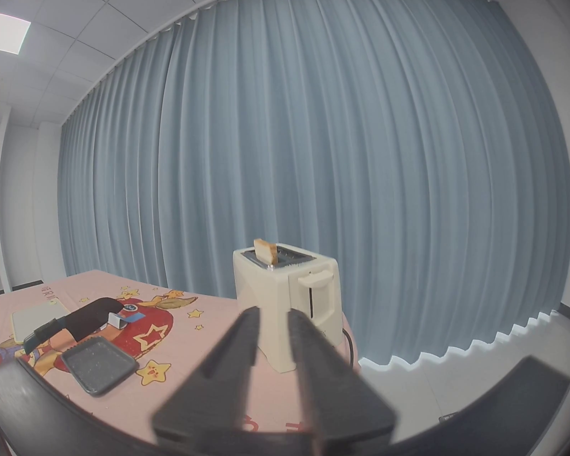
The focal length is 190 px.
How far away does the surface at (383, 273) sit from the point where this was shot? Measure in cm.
It's about 88.8cm away.
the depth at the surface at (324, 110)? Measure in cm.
I'd say 85.8cm.
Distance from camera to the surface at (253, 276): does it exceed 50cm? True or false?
False.
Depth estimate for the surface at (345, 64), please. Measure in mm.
I'd say 768mm.
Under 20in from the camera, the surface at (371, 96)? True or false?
False.
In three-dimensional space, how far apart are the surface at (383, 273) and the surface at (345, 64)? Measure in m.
It's about 1.139m.
